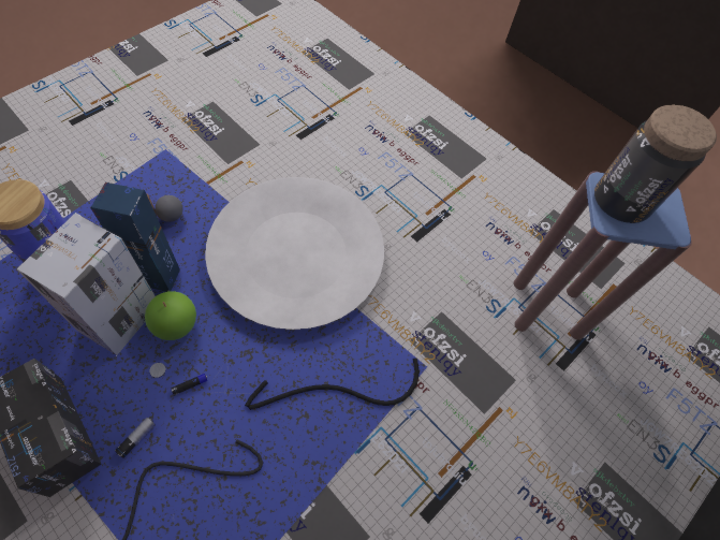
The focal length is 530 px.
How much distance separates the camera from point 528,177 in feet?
2.891

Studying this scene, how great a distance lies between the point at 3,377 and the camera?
22.74 inches

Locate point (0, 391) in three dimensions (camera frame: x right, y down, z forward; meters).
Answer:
(-0.397, 0.134, 0.570)

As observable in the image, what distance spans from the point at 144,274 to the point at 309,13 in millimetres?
664

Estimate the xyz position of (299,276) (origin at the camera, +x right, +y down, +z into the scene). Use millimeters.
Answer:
(-86, 9, 751)

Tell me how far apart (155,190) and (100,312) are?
27.4 cm

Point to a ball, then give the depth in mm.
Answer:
(169,208), 753 mm

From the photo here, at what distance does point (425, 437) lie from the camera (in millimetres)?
660

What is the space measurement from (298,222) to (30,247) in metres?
0.355

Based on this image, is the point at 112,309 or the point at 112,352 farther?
the point at 112,352

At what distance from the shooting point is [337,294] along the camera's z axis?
735mm

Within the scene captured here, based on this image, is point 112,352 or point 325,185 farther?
point 325,185

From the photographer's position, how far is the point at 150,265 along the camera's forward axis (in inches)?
26.15

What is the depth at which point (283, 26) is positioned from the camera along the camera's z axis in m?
1.027

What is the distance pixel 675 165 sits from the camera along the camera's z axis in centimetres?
46.0

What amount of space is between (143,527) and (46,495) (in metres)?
0.114

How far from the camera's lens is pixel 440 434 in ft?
2.178

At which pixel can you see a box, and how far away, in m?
(91, 282), 0.559 m

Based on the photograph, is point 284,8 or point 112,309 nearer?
point 112,309
